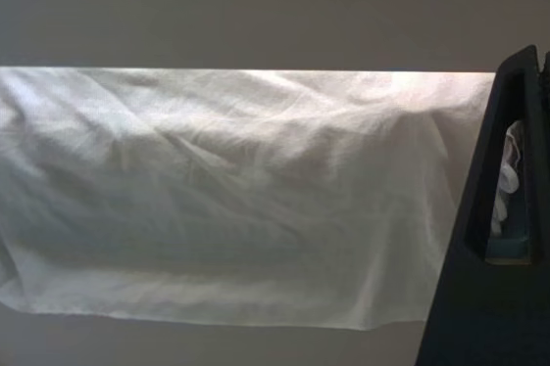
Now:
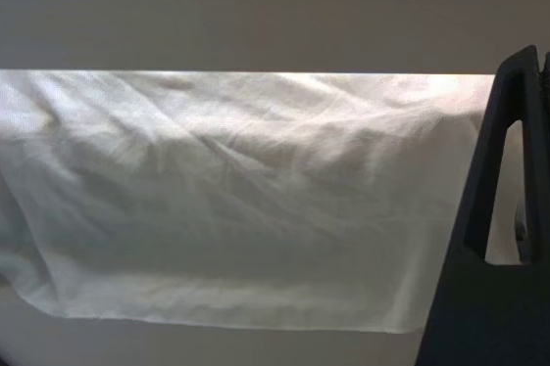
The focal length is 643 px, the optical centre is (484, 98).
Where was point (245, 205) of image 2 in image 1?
[209, 201]
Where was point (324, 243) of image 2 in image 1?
[288, 239]
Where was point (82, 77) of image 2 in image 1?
[48, 74]
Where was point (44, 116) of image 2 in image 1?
[10, 113]
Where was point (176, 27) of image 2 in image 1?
[116, 24]
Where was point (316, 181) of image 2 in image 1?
[278, 177]
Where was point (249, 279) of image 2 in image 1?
[215, 275]
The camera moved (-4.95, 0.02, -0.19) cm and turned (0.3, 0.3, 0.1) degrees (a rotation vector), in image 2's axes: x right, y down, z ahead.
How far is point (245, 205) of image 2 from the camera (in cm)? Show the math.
Same point in image 1: (209, 201)
Lens distortion: small
Without the rotation = (209, 201) rotated by (-0.3, -0.3, -0.1) degrees = (205, 205)
Disparity in x = 205 - 245 = -40 px
Pixels from centre = 205 - 484 = -279 px
Depth = (focal length * move right - pixels from centre * move ahead) / disparity = (643 * (-4.95) - (-279) * (-0.19)) / (-40) = (-3182.85 - 53.01) / (-40) = -3235.86 / (-40) = 80.9 cm
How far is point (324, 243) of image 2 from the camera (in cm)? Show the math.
Same point in image 1: (288, 239)
Lens distortion: small
Without the rotation = (288, 239) rotated by (-0.3, -0.3, -0.1) degrees = (284, 243)
Disparity in x = 284 - 324 = -40 px
Pixels from centre = 284 - 484 = -200 px
Depth = (focal length * move right - pixels from centre * move ahead) / disparity = (643 * (-4.95) - (-200) * (-0.19)) / (-40) = (-3182.85 - 38) / (-40) = -3220.85 / (-40) = 80.5 cm
